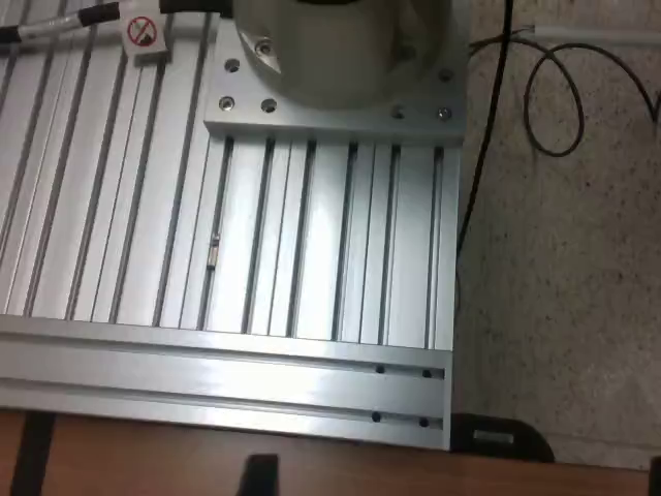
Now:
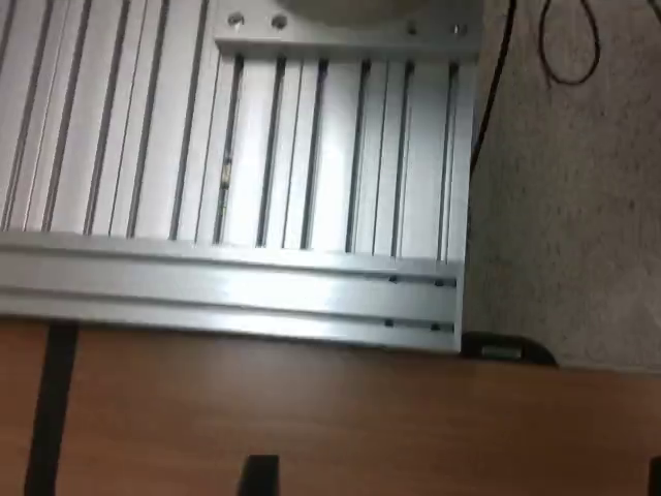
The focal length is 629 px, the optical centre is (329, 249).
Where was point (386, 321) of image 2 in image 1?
[373, 416]
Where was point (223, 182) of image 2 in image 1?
[209, 265]
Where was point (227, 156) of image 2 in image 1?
[214, 238]
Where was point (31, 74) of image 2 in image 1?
[17, 154]
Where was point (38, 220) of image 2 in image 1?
[20, 305]
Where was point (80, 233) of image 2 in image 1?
[61, 319]
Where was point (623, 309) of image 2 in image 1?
[615, 383]
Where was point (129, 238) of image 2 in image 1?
[111, 324]
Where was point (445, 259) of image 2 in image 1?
[433, 348]
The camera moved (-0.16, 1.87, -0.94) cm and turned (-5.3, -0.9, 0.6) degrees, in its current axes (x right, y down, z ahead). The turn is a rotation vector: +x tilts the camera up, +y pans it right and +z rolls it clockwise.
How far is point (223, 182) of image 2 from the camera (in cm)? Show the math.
Same point in image 1: (209, 265)
Lens distortion: small
Corrected for the turn = (209, 265) rotated by (5.3, 0.9, -0.6) degrees = (219, 208)
Disparity in y = 208 - 182 = 26 px
Pixels from centre = 208 - 249 = -41 px
Depth = (focal length * move down - pixels from centre * move ahead) / disparity = (629 * 1.87 - (-41) * (-0.94)) / 26 = (1176.23 - 38.54) / 26 = 1137.69 / 26 = 43.8 cm
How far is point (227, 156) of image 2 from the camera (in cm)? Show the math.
Same point in image 1: (214, 238)
Lens distortion: small
Corrected for the turn = (214, 238) rotated by (5.3, 0.9, -0.6) degrees = (223, 181)
Disparity in y = 181 - 156 = 25 px
Pixels from centre = 181 - 249 = -68 px
Depth = (focal length * move down - pixels from centre * move ahead) / disparity = (629 * 1.87 - (-68) * (-0.94)) / 25 = (1176.23 - 63.92) / 25 = 1112.31 / 25 = 44.5 cm
